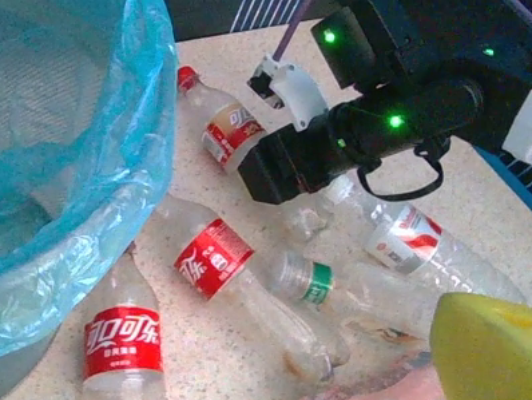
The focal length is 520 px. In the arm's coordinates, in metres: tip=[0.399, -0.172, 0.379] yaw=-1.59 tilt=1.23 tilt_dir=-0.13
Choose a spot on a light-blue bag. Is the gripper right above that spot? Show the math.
Light-blue bag: at (90, 8)
Spot straight below the gripper: below the picture
Offset right in the picture ≈ -0.038 m
Offset up in the picture ≈ 0.228 m
Picture right, in the arm's axes = (cos(yaw), sin(yaw)) = (cos(-1.59), sin(-1.59)) = (-0.019, -1.000)
Picture up, in the arm's axes = (-sin(yaw), cos(yaw)) = (1.000, -0.019)
Move = offset right × picture right + offset up × picture up = -0.038 × (-0.019, -1.000) + 0.228 × (1.000, -0.019) = (0.229, 0.034) m
Target = tip + move = (0.399, -0.172) + (0.229, 0.034) = (0.628, -0.138) m
Length of the move = √(0.229² + 0.034²) = 0.232 m
Lined up (within 0.02 m)? 0.232 ≥ 0.02, so no
